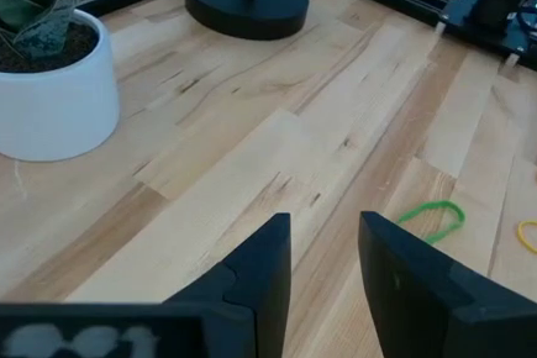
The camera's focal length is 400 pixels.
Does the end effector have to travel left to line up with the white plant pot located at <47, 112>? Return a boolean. True
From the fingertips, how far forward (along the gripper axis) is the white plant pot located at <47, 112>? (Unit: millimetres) 160 millimetres forward.
